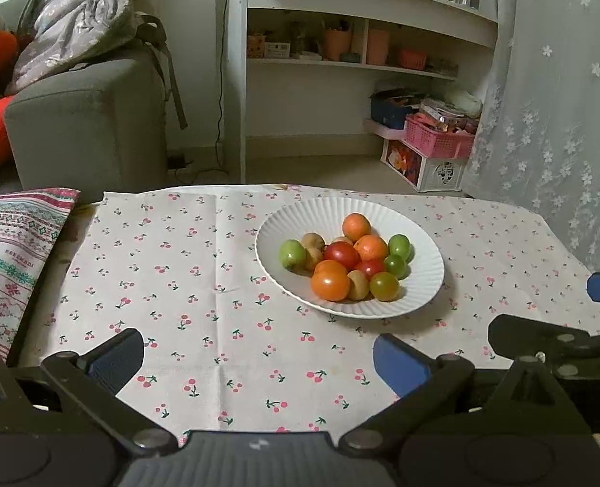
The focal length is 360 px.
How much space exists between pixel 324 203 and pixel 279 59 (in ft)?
2.931

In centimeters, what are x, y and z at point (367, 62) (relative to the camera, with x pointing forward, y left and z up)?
(121.4, -26.9, 67.8)

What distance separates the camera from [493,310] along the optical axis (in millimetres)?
388

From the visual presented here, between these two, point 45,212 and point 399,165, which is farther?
point 399,165

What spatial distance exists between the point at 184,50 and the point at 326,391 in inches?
48.09

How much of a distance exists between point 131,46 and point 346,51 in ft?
2.676

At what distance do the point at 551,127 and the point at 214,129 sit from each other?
1.174 metres

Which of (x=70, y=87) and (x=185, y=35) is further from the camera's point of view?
(x=185, y=35)

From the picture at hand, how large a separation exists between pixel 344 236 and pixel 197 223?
0.653 feet

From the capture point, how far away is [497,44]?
953 mm

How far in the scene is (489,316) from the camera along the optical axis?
38.0cm

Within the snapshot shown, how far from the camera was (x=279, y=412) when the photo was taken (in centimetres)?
27.2

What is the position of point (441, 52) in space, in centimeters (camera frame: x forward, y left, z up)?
(131.8, -63.7, 82.3)

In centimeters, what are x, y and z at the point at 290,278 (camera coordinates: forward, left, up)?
(35.9, 1.0, -3.5)

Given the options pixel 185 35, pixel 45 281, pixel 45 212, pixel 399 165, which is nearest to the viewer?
pixel 45 281

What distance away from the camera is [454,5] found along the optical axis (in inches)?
33.82

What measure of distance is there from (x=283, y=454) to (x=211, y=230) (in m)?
0.432

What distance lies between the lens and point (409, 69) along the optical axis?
4.101 ft

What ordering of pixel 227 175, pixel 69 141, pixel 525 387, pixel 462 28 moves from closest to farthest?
pixel 525 387
pixel 69 141
pixel 462 28
pixel 227 175

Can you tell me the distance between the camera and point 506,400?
0.066m

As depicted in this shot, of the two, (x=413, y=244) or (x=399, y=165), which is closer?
(x=413, y=244)

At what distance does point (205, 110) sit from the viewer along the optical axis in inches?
49.07

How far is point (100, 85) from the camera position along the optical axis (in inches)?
16.18
